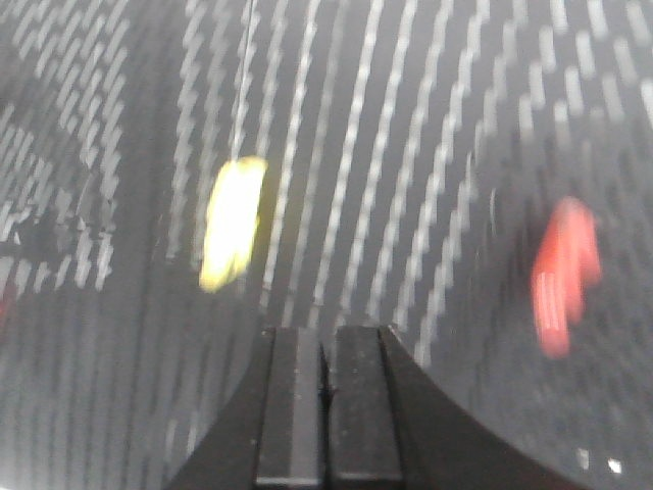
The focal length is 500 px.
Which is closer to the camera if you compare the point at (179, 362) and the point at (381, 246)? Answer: the point at (381, 246)
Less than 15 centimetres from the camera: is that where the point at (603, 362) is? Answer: no
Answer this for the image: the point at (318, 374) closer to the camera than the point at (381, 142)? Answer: yes
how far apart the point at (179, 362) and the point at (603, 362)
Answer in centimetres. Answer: 25.2 centimetres
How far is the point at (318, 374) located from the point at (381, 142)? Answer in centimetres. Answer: 19.2 centimetres
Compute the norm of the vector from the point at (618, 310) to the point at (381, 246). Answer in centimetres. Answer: 12.1 centimetres
